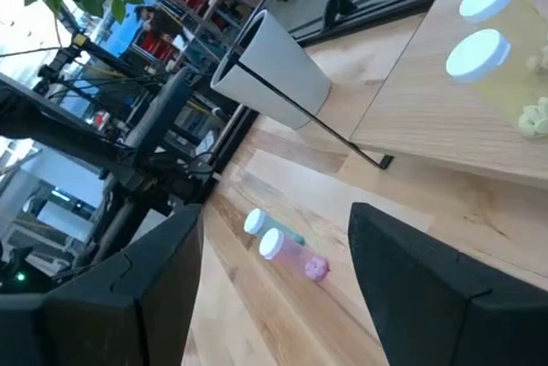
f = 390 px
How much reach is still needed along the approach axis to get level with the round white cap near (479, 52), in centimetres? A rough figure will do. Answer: 9
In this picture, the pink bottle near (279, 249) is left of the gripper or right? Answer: right
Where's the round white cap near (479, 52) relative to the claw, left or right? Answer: right
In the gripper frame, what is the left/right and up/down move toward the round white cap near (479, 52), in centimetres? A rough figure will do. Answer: right by 10 and up by 4
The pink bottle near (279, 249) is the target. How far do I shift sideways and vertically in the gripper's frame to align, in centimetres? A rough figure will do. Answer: right by 2 and down by 14
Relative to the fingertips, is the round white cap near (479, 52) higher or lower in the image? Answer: higher
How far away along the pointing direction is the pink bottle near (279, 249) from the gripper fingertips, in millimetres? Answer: 187
